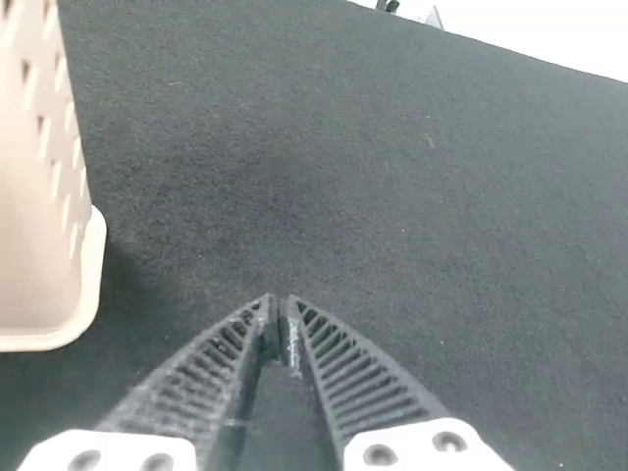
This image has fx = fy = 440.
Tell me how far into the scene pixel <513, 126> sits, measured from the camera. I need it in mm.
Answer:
306 mm
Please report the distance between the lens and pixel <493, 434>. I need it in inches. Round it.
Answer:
7 in
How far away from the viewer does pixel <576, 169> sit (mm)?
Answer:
296 mm
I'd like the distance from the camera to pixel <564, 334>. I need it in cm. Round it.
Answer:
22 cm
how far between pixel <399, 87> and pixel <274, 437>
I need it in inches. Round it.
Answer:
9 in
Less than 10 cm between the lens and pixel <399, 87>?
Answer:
no
